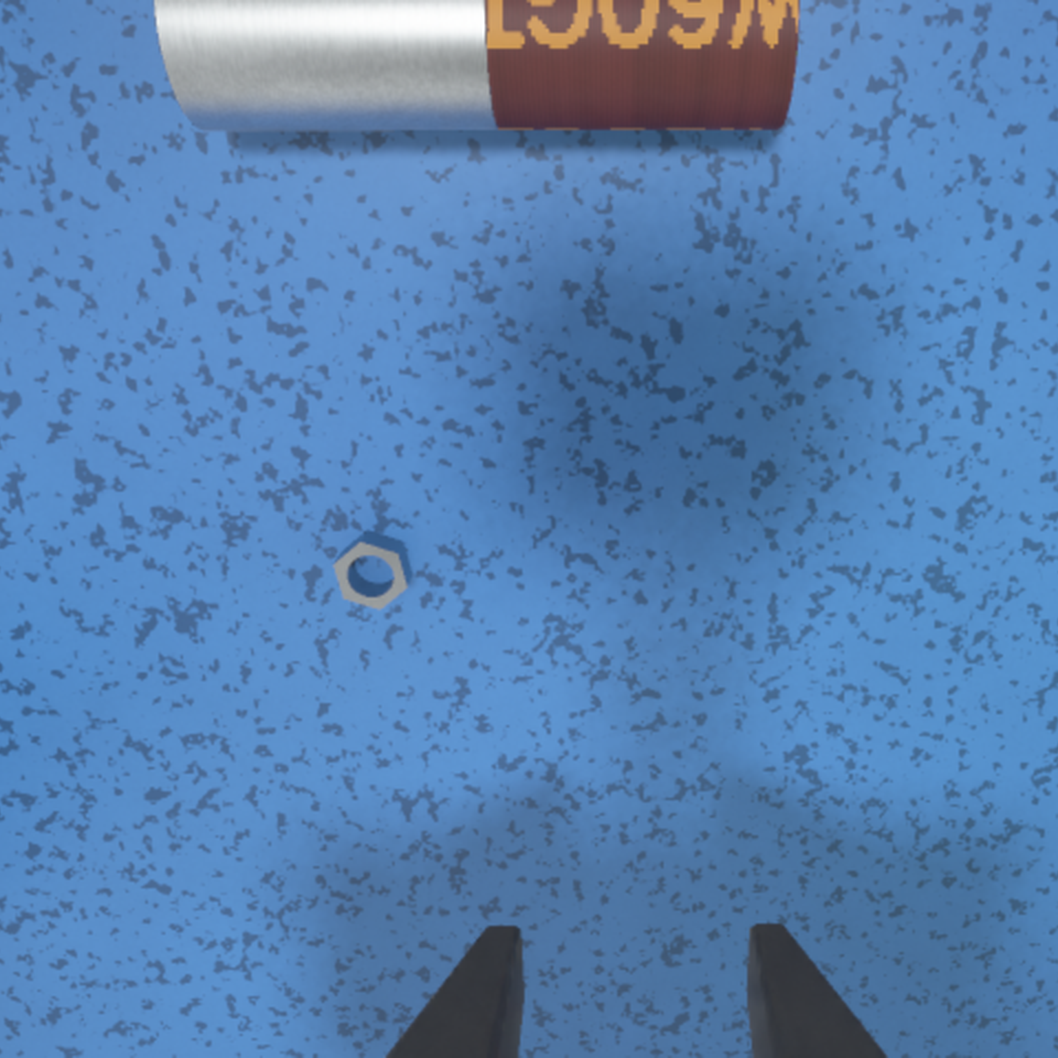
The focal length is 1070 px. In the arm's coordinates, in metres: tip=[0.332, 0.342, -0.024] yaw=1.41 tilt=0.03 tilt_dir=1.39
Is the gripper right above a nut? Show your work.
Nut: pixel (364, 587)
Going straight down, the gripper lands at: (624, 705)
Error right in the image ~ -0.038 m
Error up in the image ~ 0.023 m
Image right, in the arm's axes = (cos(yaw), sin(yaw)) = (cos(1.41), sin(1.41)) = (0.160, 0.987)
Image up, in the arm's axes = (-sin(yaw), cos(yaw)) = (-0.987, 0.160)
Move = error right * image right + error up * image up = -0.038 * (0.160, 0.987) + 0.023 * (-0.987, 0.160) = (-0.029, -0.034) m
Goal = tip + move = (0.332, 0.342) + (-0.029, -0.034) = (0.303, 0.308) m
Length of the move = sqrt((-0.029)**2 + (-0.034)**2) = 0.045 m
Lined up (within 0.02 m)? 0.045 >= 0.02, so no
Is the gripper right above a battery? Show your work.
Battery: pixel (481, 65)
Going straight down, the gripper lands at: (624, 705)
Error right in the image ~ -0.015 m
Error up in the image ~ 0.095 m
Image right, in the arm's axes = (cos(yaw), sin(yaw)) = (cos(1.41), sin(1.41)) = (0.160, 0.987)
Image up, in the arm's axes = (-sin(yaw), cos(yaw)) = (-0.987, 0.160)
Move = error right * image right + error up * image up = -0.015 * (0.160, 0.987) + 0.095 * (-0.987, 0.160) = (-0.096, 0.000) m
Goal = tip + move = (0.332, 0.342) + (-0.096, 0.000) = (0.236, 0.342) m
Length of the move = sqrt((-0.096)**2 + 0.000**2) = 0.096 m
Lined up (within 0.02 m)? 0.096 >= 0.02, so no
